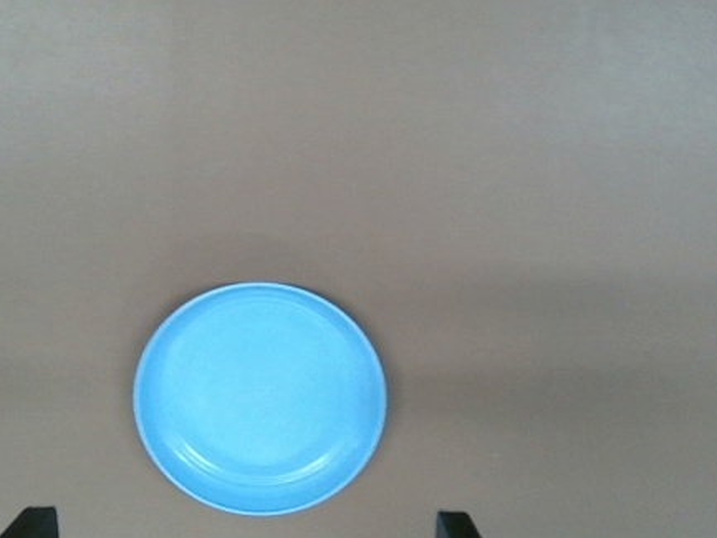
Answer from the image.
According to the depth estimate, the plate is 20.7 inches from the camera.
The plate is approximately 7.9 inches in width.
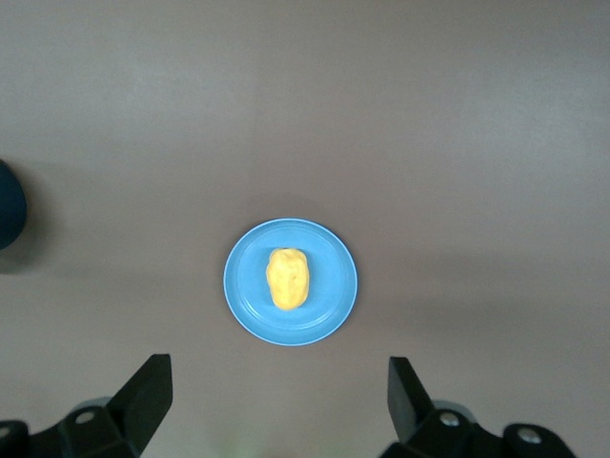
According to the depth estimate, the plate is 22.9 inches from the camera.
